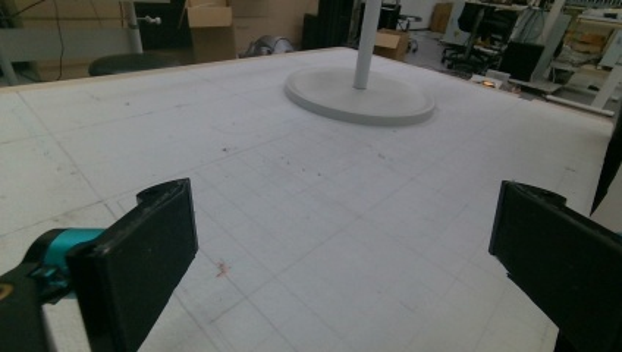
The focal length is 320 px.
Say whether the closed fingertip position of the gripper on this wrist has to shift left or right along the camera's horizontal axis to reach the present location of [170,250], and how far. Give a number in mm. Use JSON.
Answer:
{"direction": "left", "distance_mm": 45}

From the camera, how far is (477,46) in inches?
129.68

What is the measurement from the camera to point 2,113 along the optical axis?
0.309 m

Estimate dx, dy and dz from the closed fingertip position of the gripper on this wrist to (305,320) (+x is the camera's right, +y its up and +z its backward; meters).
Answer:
(-0.012, -0.064, -0.044)

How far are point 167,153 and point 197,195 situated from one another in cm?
7.1

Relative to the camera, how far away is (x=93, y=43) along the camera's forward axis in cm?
170.6

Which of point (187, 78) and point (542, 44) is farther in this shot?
point (542, 44)

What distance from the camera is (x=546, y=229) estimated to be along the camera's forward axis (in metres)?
0.078

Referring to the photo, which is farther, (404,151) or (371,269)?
(404,151)

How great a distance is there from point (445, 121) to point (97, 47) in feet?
6.499

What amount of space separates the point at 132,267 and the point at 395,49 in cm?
283.3

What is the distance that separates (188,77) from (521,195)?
46.9 cm

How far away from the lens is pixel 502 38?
309.4 cm

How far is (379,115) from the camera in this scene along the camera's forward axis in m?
0.371

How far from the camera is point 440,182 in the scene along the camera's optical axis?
0.926 ft

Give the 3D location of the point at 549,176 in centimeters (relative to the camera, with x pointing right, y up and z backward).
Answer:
(23.6, -0.1, -31.3)

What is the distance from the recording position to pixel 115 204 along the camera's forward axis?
8.44 inches

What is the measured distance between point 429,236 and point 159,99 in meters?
0.336

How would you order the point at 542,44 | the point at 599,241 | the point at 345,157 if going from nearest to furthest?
the point at 599,241
the point at 345,157
the point at 542,44

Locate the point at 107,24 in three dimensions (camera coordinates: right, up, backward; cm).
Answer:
(-114.0, 85.3, -177.0)

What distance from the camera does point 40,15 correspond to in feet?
5.282

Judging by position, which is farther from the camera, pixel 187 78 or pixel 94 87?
pixel 187 78

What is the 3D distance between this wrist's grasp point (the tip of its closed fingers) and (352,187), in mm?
151

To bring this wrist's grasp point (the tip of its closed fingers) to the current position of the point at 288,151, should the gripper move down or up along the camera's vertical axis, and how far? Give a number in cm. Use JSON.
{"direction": "up", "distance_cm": 3.0}

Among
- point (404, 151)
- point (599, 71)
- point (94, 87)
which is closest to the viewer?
point (404, 151)

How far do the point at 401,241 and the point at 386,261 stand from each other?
2.3 cm

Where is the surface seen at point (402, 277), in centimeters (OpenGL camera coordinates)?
(5.4, -6.0, -18.6)
